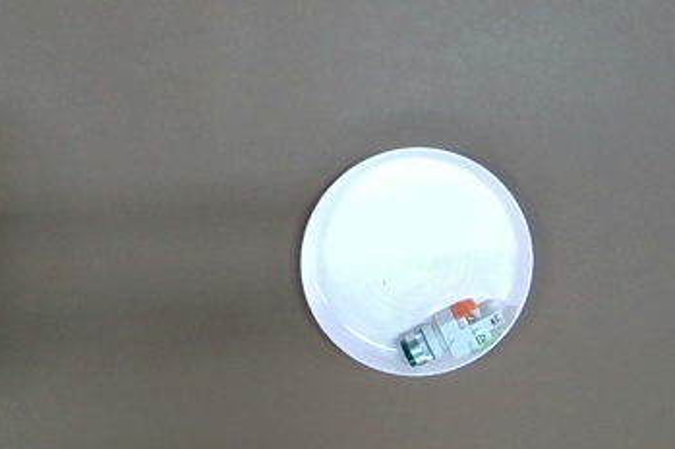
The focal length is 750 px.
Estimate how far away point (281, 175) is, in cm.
60.5
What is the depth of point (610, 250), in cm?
61.0
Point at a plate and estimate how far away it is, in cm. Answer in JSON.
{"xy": [414, 231], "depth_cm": 60.6}
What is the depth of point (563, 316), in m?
0.617
